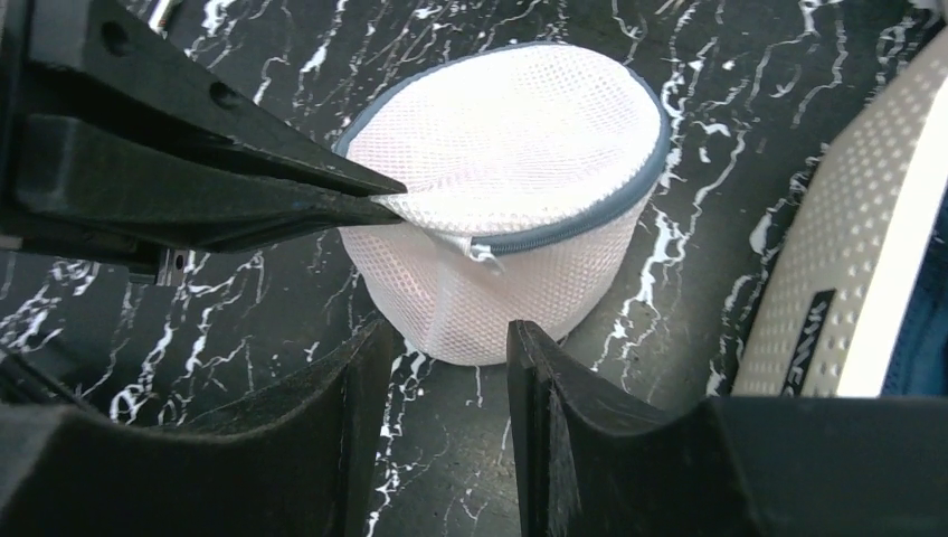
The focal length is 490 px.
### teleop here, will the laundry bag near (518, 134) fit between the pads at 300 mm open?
yes

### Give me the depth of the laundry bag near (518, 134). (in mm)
Roughly 217 mm from the viewpoint.

